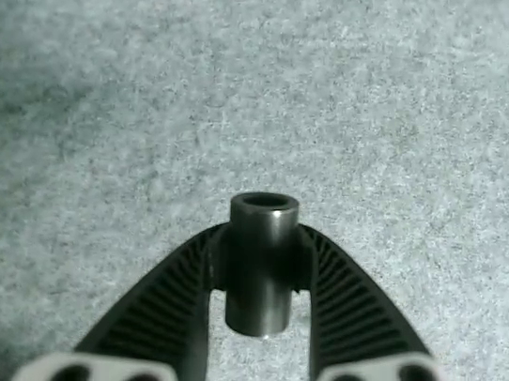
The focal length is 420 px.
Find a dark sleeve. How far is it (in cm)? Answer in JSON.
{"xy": [260, 264], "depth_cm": 11.8}
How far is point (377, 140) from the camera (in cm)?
26.8
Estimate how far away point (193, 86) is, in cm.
23.8
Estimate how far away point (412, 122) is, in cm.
27.4
